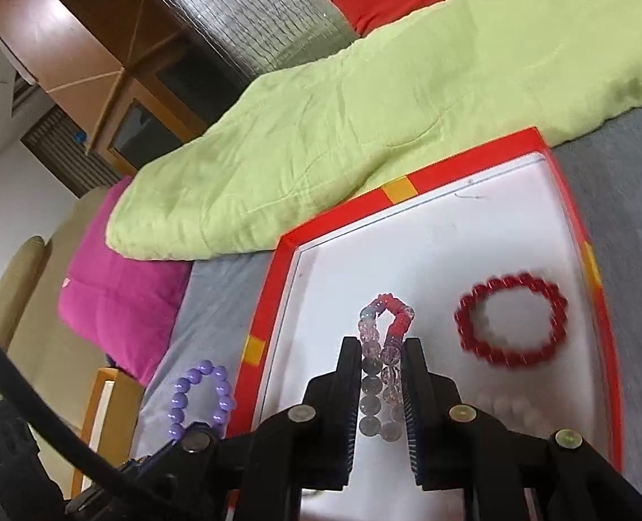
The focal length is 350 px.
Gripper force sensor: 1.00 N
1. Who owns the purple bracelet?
The photo can't tell me that.
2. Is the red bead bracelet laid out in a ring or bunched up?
It is laid out in an open ring.
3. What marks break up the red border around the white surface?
Yellow patches interrupt the red border in a few places.
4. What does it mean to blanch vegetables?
Boil them briefly, then chill in ice water.
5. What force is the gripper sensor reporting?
1.00 N
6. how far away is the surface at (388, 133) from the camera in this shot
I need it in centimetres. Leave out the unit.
28.4
